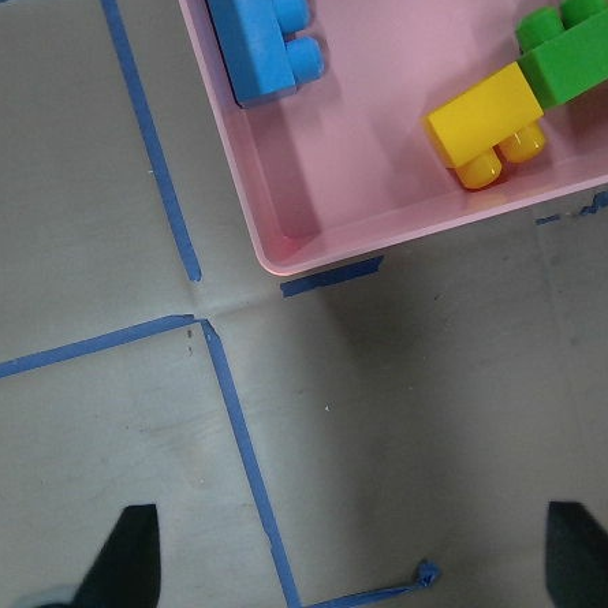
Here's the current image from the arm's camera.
What distance is the yellow block at (499, 109) from the camera at in m? Tell me briefly. -> Close to 0.394 m.
I need the distance between the fingertips and the green block at (574, 53). (in m) Tell me briefly. -> The fingertips are 0.339 m from the green block at (574, 53).
With depth held fixed, what translation aligns the gripper with the yellow block at (499, 109) in m? Tell me briefly. -> 0.105 m right and 0.137 m up in the gripper frame.
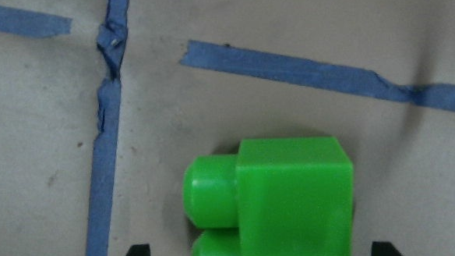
What distance is the green block at (273, 202) from the camera at in m? Tell me briefly. -> Close to 0.119 m.
With depth held fixed, what translation aligns the gripper with the green block at (273, 202) in m? Tell me briefly. -> 0.002 m right and 0.035 m up in the gripper frame.
